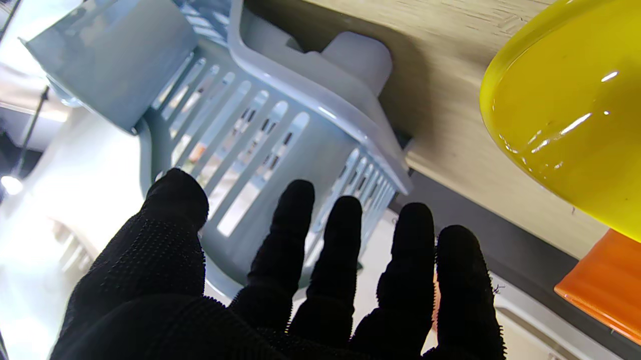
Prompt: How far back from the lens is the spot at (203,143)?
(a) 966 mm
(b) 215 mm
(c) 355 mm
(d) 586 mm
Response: (b) 215 mm

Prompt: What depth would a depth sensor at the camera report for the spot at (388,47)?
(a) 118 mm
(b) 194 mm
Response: (b) 194 mm

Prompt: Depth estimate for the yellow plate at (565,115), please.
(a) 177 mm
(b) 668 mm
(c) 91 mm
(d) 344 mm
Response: (c) 91 mm

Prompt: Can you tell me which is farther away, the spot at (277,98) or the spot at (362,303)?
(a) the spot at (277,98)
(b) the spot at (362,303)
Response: (b) the spot at (362,303)

